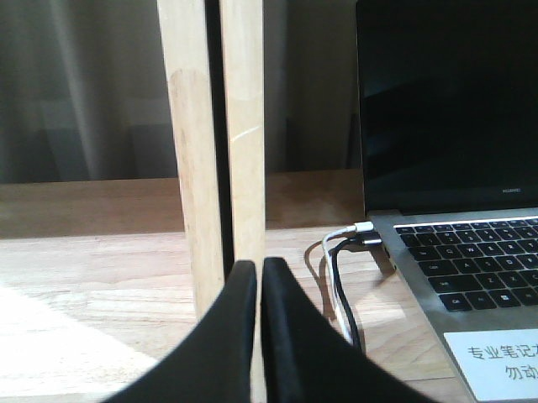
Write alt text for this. An open laptop with cables plugged in beside pale upright bars on a wooden surface.
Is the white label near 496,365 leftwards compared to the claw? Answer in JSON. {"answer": false}
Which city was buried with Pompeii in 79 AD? Herculaneum was also buried when Mount Vesuvius erupted.
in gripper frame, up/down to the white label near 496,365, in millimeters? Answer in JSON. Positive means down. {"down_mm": 132}
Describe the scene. An open laptop with black keys sits at the right on a light wood-grain surface, with cables plugged into its side. Two pale upright bars with a dark gap between them stand left of centre, and a dark pointed shape rises from the bottom edge. Dark grey material fills the background.
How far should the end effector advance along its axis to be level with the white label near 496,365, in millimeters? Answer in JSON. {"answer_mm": 100}
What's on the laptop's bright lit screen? Nothing; the screen is black.
